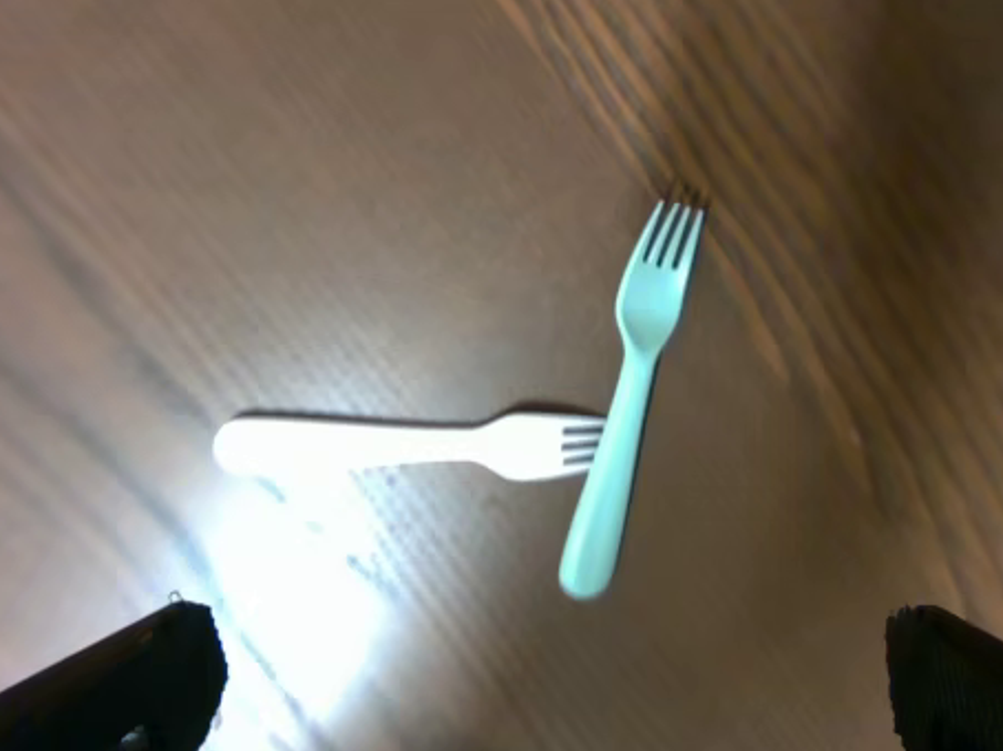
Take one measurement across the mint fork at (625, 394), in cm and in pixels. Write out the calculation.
True size ≈ 16.4 cm
Edge pixels: (573, 597), (675, 201)
Size in the image = √((675 − 573)² + (597 − 201)²) = 409 px
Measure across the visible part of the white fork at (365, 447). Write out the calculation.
True size ≈ 15.3 cm
Edge pixels: (215, 447), (595, 447)
Size in the image = 595 − 215 = 380 px
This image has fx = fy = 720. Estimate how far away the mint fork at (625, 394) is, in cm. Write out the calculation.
Distance from the camera = focal length × true size / size in the image = 720 × 16.4 / 409 = 28.9 cm
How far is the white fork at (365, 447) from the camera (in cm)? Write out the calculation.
Distance from the camera = focal length × true size / size in the image = 720 × 15.3 / 380 = 29.0 cm
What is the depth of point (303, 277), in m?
0.28
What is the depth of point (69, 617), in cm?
30.4
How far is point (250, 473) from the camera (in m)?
0.29
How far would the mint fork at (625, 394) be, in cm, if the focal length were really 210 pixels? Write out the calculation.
Distance from the camera = focal length × true size / size in the image = 210 × 16.4 / 409 = 8.4 cm
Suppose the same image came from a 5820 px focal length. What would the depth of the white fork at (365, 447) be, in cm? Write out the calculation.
Distance from the camera = focal length × true size / size in the image = 5820 × 15.3 / 380 = 234.3 cm
